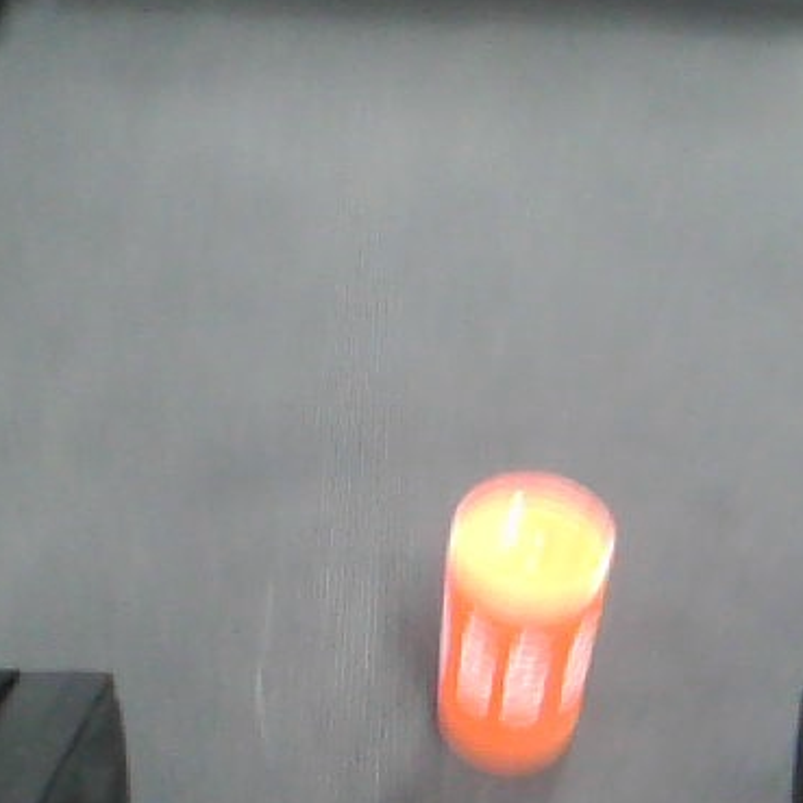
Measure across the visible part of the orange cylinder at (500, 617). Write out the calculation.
Real size ~ 4.2 cm
Edges: (443, 608), (598, 634)
Size in the image = sqrt((598 - 443)**2 + (634 - 608)**2) = 157 px
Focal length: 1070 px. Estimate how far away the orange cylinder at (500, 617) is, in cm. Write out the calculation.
Distance = focal length * real size / size in the image = 1070 * 4.2 / 157 = 28.6 cm
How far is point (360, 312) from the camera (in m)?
0.492
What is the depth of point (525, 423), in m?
0.442
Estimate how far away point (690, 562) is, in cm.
39.1
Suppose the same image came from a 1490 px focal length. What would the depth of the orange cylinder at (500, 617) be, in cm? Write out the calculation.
Distance = focal length * real size / size in the image = 1490 * 4.2 / 157 = 39.9 cm
